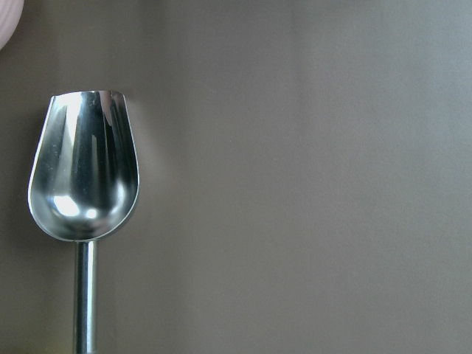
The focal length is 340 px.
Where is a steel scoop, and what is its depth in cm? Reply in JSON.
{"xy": [84, 181], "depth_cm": 31.7}
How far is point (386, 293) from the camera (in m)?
0.338
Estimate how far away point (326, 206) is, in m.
0.339
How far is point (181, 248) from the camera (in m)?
0.337
